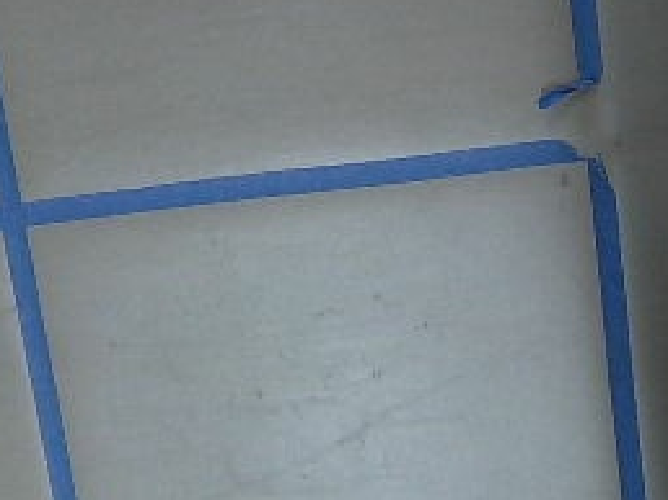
Q1. From this vantage point, how far off is the surface at (578,353)?
A1. 48.6 cm

Q2. What depth would a depth sensor at the camera report for the surface at (389,338)?
A2. 50.0 cm

Q3. Where along the depth axis is the surface at (327,395), counting from the camera?
A3. 50.9 cm

Q4. does the camera sit more than 20 cm from the surface at (666,252)
True or false?
A4. true

